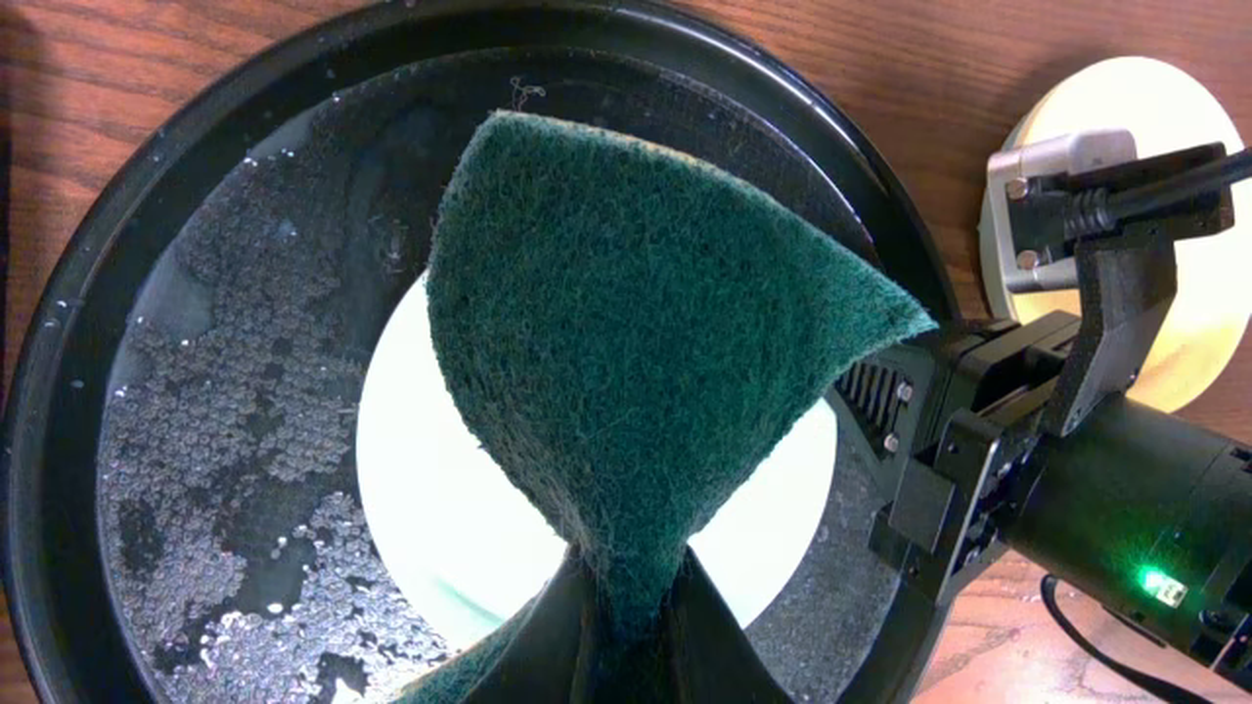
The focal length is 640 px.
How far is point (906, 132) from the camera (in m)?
0.307
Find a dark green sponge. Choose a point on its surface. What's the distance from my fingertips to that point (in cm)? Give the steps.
Where the fingertips would meet: pixel (624, 577), depth ≈ 9.5 cm
Dark green sponge: pixel (654, 313), depth ≈ 8.0 cm
Forward = object depth - fingertip depth = 8.0 - 9.5 = -1.5 cm
Right of the fingertips ≈ 0.4 cm
Down from the fingertips ≈ -3.9 cm
Straight-line distance = √(forward² + right² + down²) = √((-1.5)² + 0.4² + (-3.9)²) = 4.2 cm
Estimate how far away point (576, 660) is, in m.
0.064
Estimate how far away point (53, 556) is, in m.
0.191
